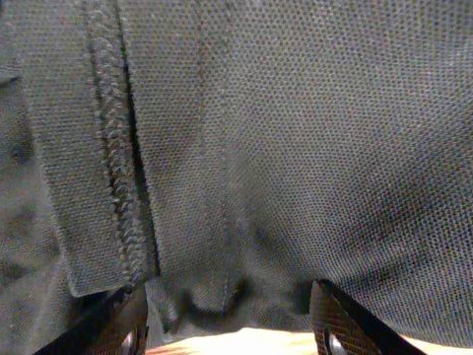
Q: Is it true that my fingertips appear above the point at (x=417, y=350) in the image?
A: yes
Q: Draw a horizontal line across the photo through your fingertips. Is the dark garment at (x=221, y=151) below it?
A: no
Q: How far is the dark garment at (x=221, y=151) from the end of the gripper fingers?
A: approximately 4.8 cm
